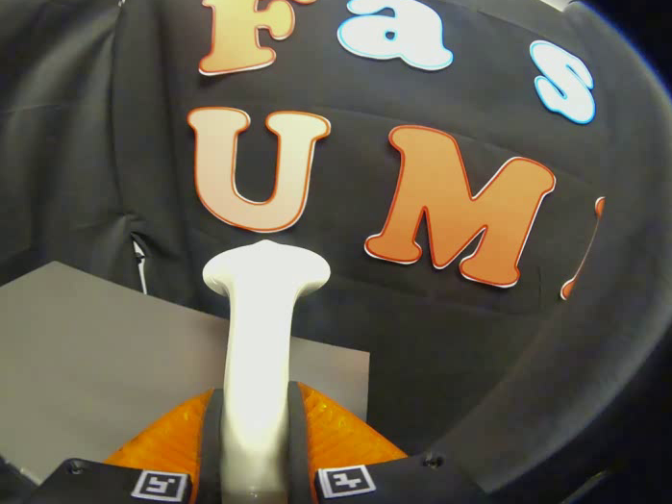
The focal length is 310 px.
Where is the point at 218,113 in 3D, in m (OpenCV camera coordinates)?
(-0.238, -0.359, 0.600)

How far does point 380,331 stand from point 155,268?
0.677m

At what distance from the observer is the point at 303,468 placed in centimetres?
7.3

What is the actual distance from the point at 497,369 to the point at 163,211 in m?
1.033

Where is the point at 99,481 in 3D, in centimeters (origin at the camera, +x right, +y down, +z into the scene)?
(-5.4, 6.9, 4.1)

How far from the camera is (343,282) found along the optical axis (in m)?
0.712

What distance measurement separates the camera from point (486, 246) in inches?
24.55

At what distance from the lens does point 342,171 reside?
617 millimetres

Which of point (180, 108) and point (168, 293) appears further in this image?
point (168, 293)

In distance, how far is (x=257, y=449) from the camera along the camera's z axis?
0.096 metres

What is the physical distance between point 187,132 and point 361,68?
43.1 cm

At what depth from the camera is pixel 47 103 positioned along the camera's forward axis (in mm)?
418

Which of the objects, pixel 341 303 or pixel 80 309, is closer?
pixel 80 309

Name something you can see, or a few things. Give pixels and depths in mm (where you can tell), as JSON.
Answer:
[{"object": "thin white cord", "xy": [140, 261]}, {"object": "white garment steamer", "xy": [259, 357], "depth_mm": 132}]

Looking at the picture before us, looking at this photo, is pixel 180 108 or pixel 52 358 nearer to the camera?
pixel 52 358

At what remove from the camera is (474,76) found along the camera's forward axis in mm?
508

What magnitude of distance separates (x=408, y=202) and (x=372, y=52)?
1.189 feet

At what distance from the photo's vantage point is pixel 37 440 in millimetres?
113
